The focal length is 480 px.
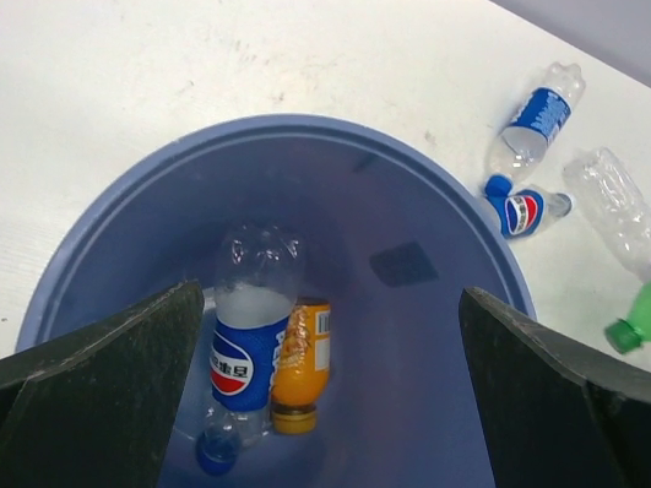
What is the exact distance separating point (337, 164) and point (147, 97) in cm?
30.5

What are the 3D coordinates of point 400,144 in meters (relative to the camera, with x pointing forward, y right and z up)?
(0.252, 0.039, 0.052)

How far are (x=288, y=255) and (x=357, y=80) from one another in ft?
1.065

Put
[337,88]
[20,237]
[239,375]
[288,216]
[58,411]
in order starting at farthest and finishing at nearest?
[337,88] > [20,237] > [239,375] > [288,216] > [58,411]

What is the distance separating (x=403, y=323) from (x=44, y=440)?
28.9 cm

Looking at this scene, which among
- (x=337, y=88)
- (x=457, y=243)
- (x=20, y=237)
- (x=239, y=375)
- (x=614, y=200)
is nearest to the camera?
(x=457, y=243)

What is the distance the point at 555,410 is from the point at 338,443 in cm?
33.0

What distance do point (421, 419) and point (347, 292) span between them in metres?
0.114

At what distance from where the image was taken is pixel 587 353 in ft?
0.298

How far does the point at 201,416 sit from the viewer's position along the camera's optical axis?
0.427 meters

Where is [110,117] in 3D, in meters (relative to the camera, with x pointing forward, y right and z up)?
(0.470, -0.207, 0.122)

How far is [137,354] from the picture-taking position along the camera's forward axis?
0.107m

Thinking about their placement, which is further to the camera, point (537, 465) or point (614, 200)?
point (614, 200)

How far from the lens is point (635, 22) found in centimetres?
68.3

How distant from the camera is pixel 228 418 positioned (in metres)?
0.415

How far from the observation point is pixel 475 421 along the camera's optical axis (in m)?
0.277

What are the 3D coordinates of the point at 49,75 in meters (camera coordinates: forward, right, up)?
(0.457, -0.259, 0.158)

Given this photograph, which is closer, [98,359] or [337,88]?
[98,359]

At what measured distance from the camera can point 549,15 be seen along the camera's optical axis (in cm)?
70.4

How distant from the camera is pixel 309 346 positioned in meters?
0.413

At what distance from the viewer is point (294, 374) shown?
16.10 inches

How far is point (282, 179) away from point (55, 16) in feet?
1.162

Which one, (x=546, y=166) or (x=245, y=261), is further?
(x=546, y=166)
